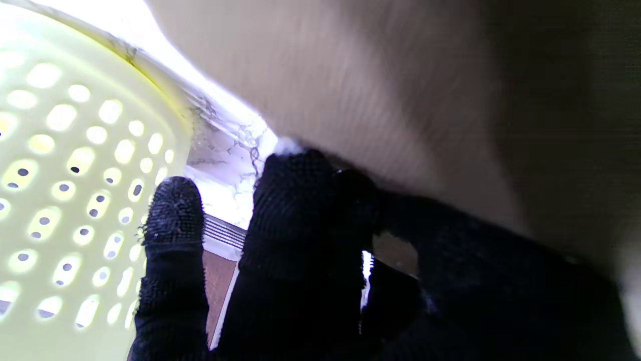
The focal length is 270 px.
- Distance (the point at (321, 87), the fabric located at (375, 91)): 15mm
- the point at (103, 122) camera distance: 160mm
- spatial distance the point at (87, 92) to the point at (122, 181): 54mm
